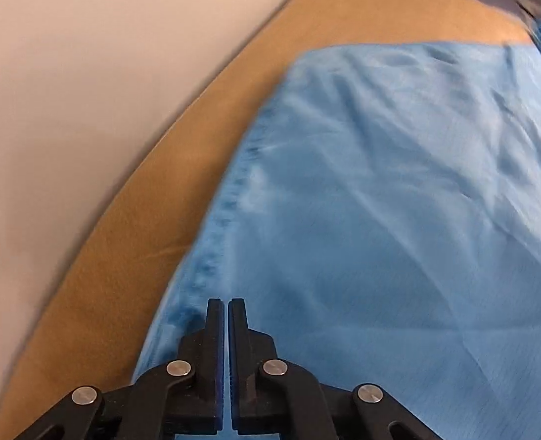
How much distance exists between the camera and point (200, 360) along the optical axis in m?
0.08

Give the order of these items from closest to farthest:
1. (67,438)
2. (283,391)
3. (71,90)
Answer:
(67,438)
(283,391)
(71,90)

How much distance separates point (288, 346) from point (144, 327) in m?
0.07

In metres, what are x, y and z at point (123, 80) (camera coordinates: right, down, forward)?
(-0.101, -0.101, 0.185)

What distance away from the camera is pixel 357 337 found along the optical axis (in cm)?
12.0

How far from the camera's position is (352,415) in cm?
6.4

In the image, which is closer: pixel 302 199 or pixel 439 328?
pixel 439 328

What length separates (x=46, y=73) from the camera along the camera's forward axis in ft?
0.44

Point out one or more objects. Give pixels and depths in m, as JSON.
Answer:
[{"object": "garment", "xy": [405, 222], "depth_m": 0.138}]

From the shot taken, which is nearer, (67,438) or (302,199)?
(67,438)

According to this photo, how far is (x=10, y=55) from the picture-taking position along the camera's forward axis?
0.11 metres

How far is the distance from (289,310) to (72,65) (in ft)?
0.62

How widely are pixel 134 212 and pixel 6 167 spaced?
9.3cm

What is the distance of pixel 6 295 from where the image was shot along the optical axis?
0.502 ft

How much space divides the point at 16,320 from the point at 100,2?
228 millimetres

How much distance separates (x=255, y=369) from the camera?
7.8 cm

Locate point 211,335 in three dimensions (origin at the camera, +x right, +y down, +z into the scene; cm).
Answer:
(-1.8, 3.7, 9.1)

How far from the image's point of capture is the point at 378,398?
0.07 m
